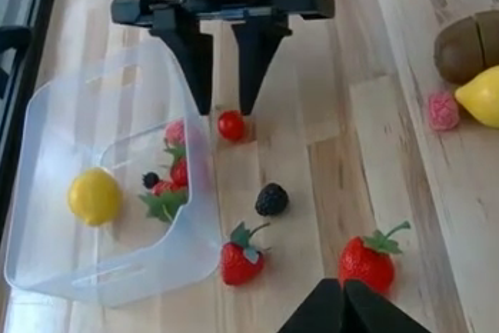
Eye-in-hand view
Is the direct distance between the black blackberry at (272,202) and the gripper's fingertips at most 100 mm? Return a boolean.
False
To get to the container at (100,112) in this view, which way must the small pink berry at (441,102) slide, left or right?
Left
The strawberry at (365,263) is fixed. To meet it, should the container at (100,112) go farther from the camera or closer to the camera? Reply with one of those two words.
Closer
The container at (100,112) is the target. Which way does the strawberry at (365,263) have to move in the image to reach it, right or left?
Left
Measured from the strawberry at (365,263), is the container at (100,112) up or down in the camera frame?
Up
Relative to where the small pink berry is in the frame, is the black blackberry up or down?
Down
